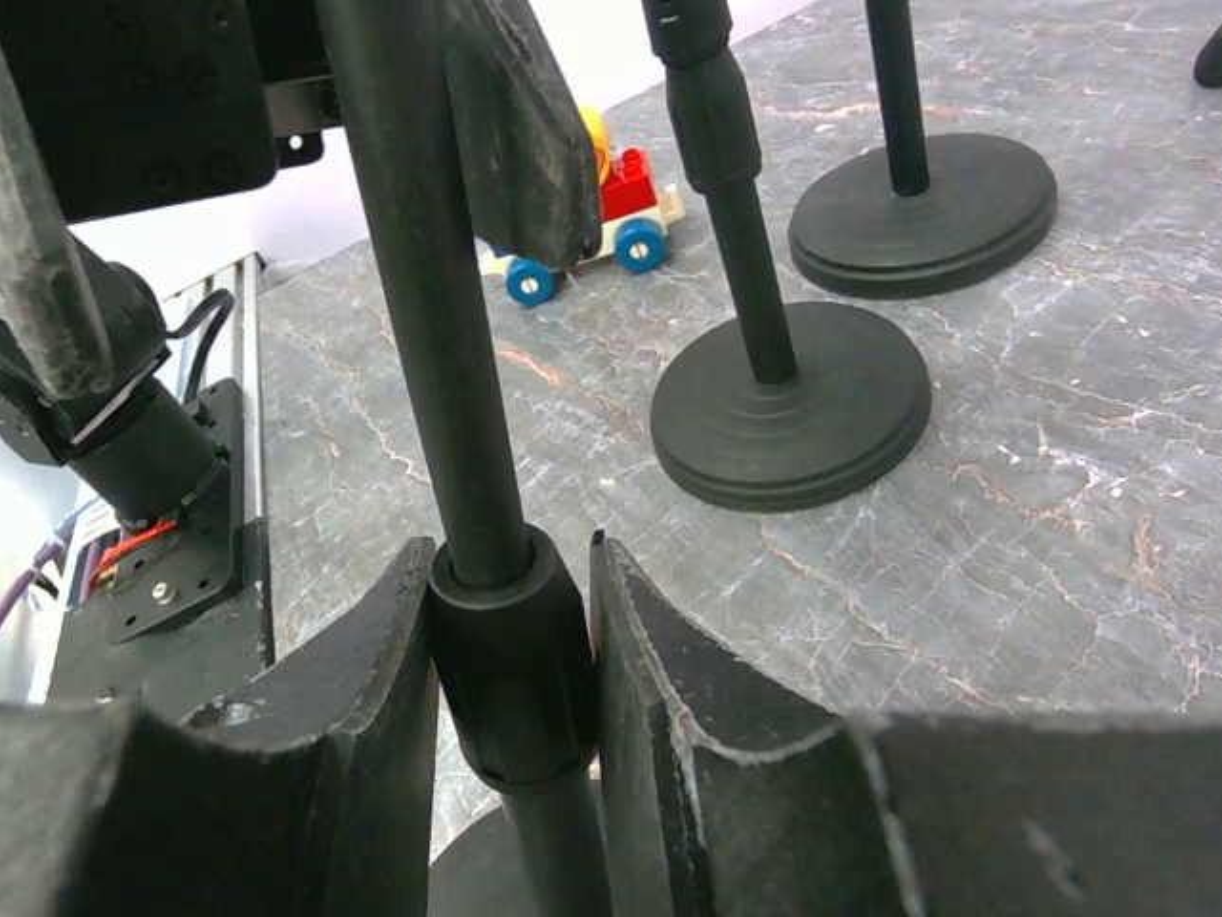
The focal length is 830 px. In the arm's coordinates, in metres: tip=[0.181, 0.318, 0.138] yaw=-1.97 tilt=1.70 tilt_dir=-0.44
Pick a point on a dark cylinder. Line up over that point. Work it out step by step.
Dark cylinder: pixel (894, 48)
Spot straight below the gripper: (688, 844)
Offset right in the image ≈ 0.143 m
Offset up in the image ≈ 0.260 m
Image right, in the arm's axes = (cos(yaw), sin(yaw)) = (cos(-1.97), sin(-1.97)) = (-0.389, -0.921)
Image up, in the arm's axes = (-sin(yaw), cos(yaw)) = (0.921, -0.389)
Move = offset right × image right + offset up × image up = 0.143 × (-0.389, -0.921) + 0.260 × (0.921, -0.389) = (0.184, -0.233) m
Target = tip + move = (0.181, 0.318) + (0.184, -0.233) = (0.365, 0.085) m
Distance to move = √(0.184² + (-0.233)²) = 0.297 m
Lined up before the move (within 0.02 m)? 0.297 ≥ 0.02, so no
